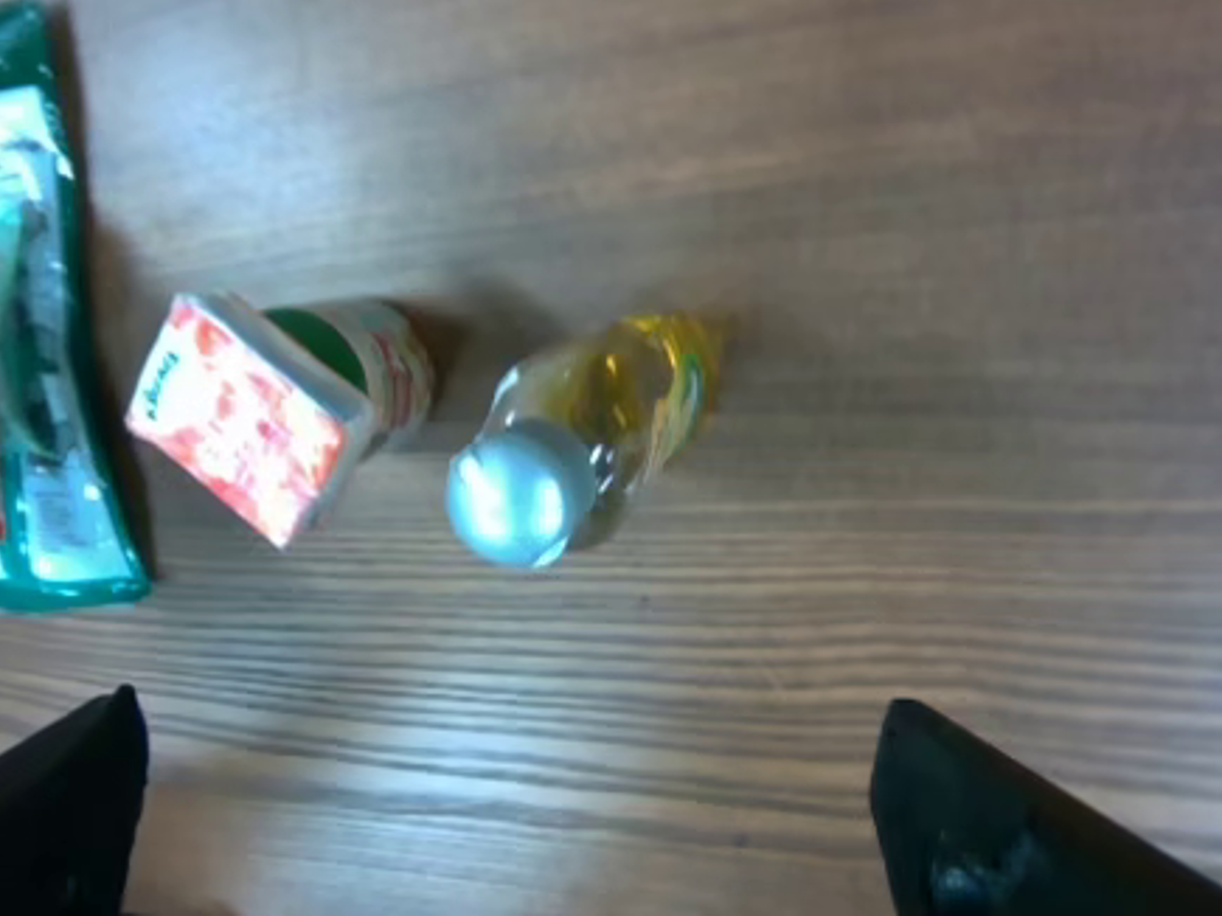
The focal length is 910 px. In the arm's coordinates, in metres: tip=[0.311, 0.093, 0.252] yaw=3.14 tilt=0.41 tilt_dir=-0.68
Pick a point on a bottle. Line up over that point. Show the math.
Bottle: pixel (602, 406)
Spot straight below the gripper: (741, 386)
Gap right in the image: about -0.023 m
Gap up in the image: about 0.012 m (measured in the arm's xy plane; from this camera angle, the point appears below the landing spot)
Image right, in the arm's axes = (cos(yaw), sin(yaw)) = (cos(3.14), sin(3.14)) = (-1.000, 0.002)
Image up, in the arm's axes = (-sin(yaw), cos(yaw)) = (-0.002, -1.000)
Move = gap right * image right + gap up * image up = -0.023 * (-1.000, 0.002) + 0.012 * (-0.002, -1.000) = (0.023, -0.012) m
Target = tip + move = (0.311, 0.093) + (0.023, -0.012) = (0.334, 0.081) m
Distance to move = sqrt(0.023^2 + (-0.012)^2) = 0.026 m
Lined up before the move (within 0.02 m)? 0.026 >= 0.02, so no
